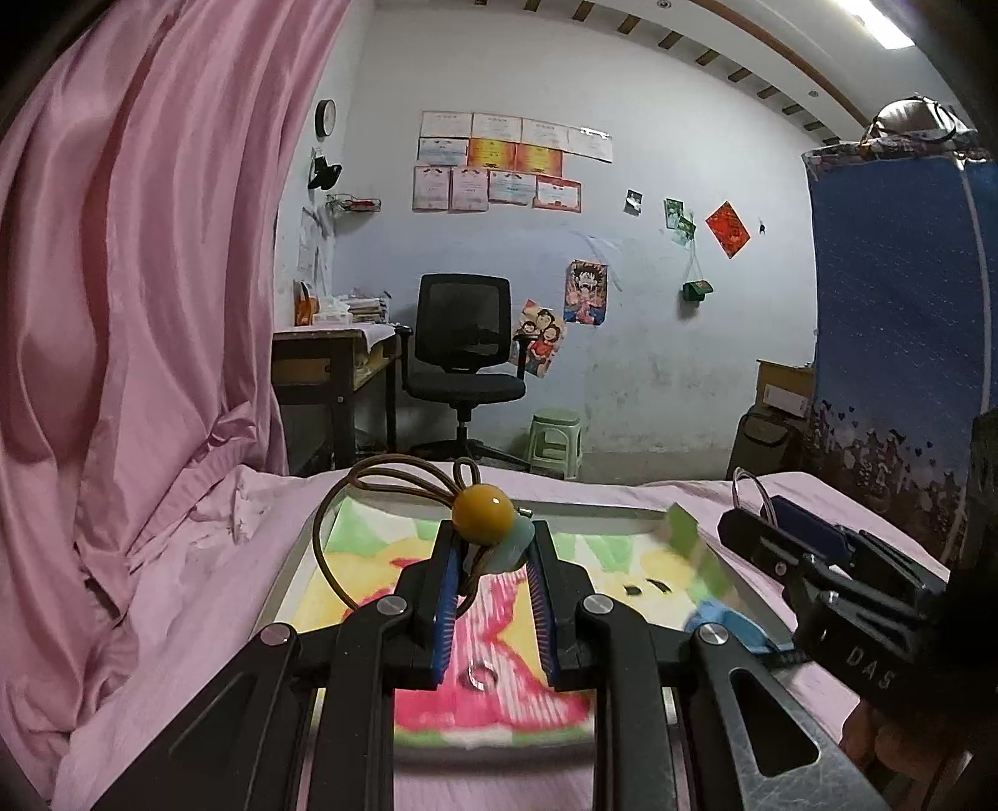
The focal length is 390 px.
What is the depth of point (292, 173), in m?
1.075
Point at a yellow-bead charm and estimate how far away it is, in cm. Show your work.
Pixel: (483, 513)
Edge pixels: (461, 492), (505, 537)
Span in the image = √((505 − 461)² + (537 − 492)²) = 63 px
Physical span ≈ 1.8 cm
Distance from the camera = focal length × physical span / span in the image = 390 × 1.8 / 63 = 11.1 cm
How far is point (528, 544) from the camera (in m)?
0.109
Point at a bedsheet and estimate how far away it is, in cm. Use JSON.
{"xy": [216, 584], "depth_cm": 23.1}
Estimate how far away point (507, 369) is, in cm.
195.8
